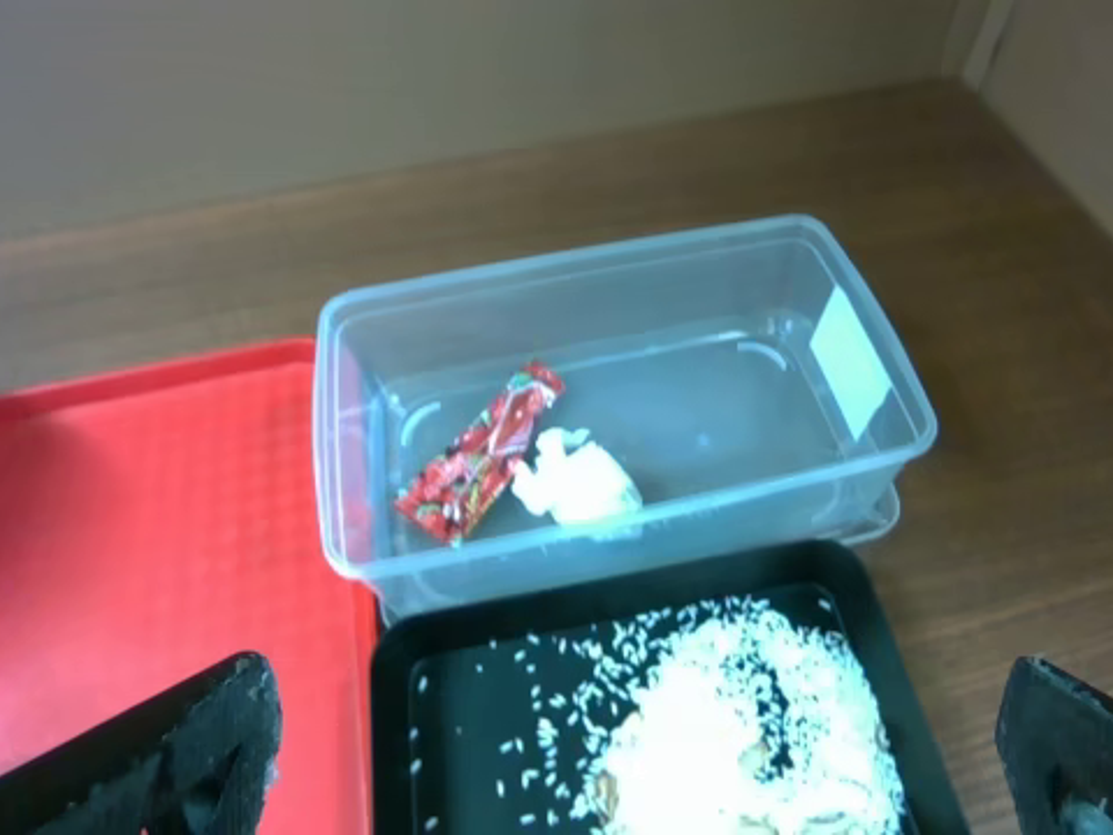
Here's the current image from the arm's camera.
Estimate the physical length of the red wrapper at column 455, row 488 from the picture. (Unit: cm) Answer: ~12.9 cm
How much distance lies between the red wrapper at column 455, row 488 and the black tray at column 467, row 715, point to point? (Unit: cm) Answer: ~13.1 cm
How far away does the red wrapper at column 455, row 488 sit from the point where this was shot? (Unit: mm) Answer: ~460 mm
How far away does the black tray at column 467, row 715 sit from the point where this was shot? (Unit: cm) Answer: ~40.2 cm
